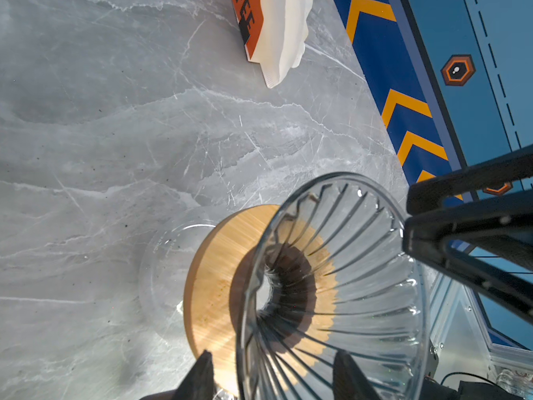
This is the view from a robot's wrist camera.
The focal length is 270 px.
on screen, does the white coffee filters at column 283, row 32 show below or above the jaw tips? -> above
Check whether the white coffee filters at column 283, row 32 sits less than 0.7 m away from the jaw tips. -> yep
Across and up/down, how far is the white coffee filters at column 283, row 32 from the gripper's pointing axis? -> 0.012 m to the right and 0.121 m up
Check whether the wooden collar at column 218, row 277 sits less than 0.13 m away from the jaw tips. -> yep
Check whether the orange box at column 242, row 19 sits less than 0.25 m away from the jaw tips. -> nope
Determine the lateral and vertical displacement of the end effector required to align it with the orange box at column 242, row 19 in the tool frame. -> 0.033 m to the left and 0.137 m up
